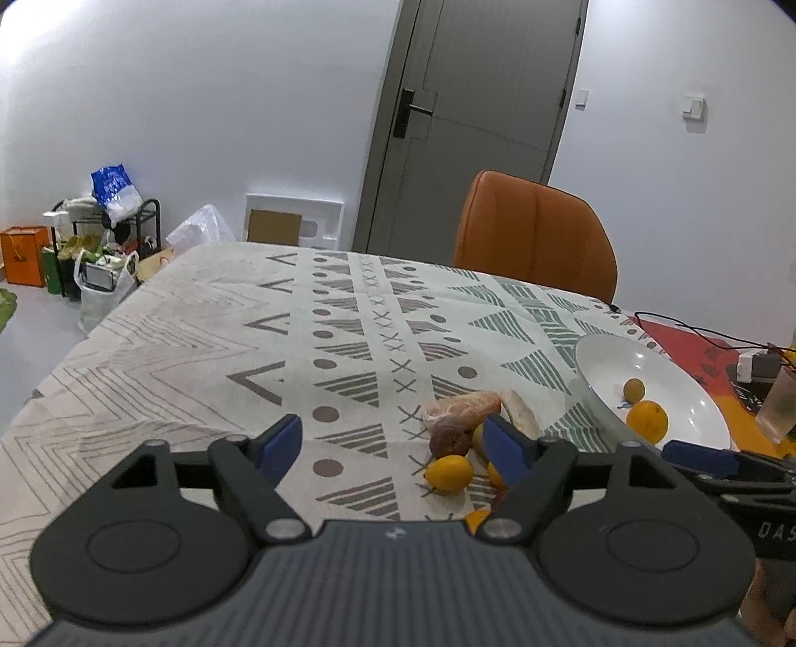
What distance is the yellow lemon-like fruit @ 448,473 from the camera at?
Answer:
205 millimetres
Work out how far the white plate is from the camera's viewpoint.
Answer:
359 millimetres
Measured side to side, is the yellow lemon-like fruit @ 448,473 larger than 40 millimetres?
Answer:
no
